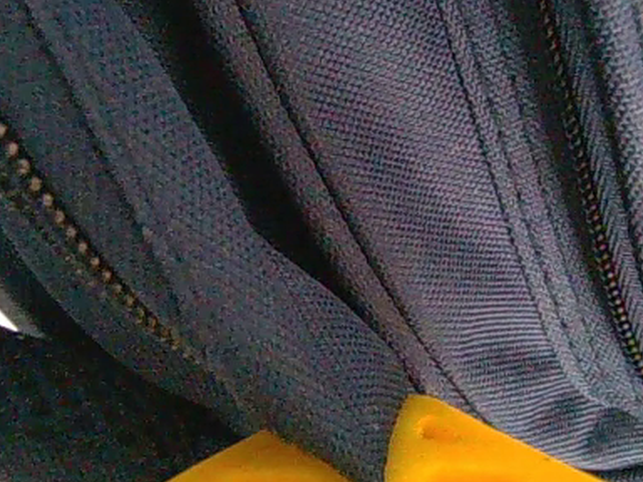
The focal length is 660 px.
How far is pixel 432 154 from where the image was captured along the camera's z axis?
8.8cm

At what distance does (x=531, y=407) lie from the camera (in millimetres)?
109

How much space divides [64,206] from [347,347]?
3.8 centimetres

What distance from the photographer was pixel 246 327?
0.076 meters

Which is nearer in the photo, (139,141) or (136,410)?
(139,141)

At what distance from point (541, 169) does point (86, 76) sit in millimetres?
59

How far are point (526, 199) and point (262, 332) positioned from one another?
42 millimetres

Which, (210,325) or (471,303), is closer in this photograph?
(210,325)

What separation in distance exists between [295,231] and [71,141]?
34 mm

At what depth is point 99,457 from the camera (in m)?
0.097

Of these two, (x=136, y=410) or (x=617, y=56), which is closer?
(x=617, y=56)

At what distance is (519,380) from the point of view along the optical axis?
0.107 meters

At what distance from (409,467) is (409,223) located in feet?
0.109

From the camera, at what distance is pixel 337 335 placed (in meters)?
0.085

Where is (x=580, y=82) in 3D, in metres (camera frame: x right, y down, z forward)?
(0.032, -0.020, 0.079)

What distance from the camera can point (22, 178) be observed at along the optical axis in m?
0.073

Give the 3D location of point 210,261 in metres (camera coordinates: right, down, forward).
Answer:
(-0.012, 0.002, 0.075)

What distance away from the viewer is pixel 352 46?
3.14 inches

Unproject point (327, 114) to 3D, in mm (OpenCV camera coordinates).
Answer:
(1, -16, 84)

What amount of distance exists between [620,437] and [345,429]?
6.8 centimetres

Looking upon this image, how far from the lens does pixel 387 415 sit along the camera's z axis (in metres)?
0.085
